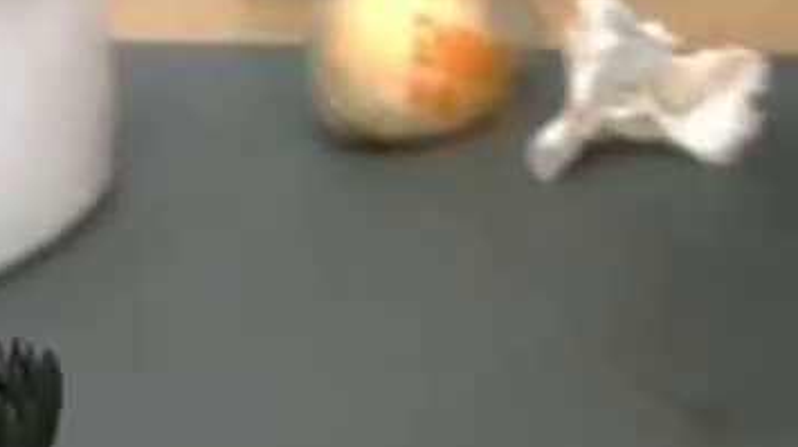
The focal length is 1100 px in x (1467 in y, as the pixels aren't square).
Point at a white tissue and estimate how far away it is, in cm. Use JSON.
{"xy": [641, 90], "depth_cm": 41.9}
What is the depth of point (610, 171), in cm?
40.7
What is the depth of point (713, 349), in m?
0.311
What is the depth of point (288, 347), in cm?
33.2
